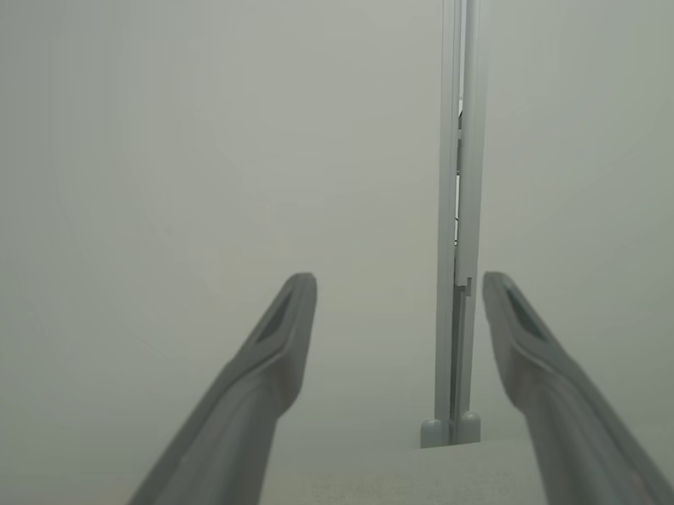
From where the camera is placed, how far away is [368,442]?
0.723 meters

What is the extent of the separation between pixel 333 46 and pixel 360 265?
33.3 centimetres

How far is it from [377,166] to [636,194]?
1.522 feet

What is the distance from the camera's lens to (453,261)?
0.683 m

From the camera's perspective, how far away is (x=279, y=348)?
0.083 meters

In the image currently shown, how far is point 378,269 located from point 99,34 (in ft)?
1.679

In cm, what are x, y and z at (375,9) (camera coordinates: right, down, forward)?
(5.7, -36.1, 61.7)

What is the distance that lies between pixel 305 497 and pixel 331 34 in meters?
0.596

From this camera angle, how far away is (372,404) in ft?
2.344

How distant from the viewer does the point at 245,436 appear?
7.1 cm

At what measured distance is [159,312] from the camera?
0.678m

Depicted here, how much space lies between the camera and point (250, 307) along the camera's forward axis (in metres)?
0.680

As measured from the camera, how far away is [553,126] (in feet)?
2.130

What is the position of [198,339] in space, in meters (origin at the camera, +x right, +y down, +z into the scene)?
(-0.210, 0.135, 0.686)

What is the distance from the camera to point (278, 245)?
0.668m

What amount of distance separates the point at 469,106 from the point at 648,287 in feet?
1.545

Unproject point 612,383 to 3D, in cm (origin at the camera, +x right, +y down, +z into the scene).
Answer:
(52.1, 25.2, 71.6)

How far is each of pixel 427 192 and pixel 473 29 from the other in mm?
264
